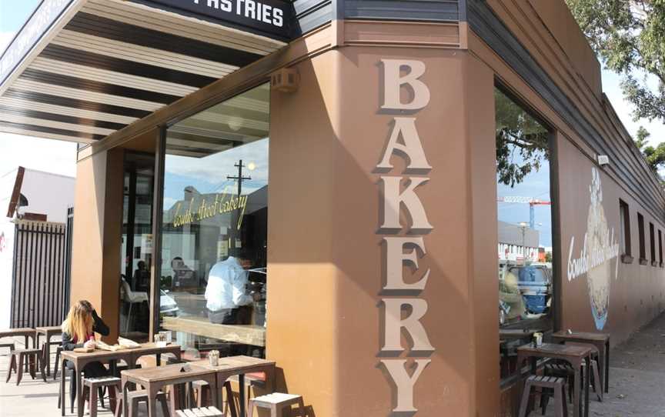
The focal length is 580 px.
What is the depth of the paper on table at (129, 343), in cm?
635.5
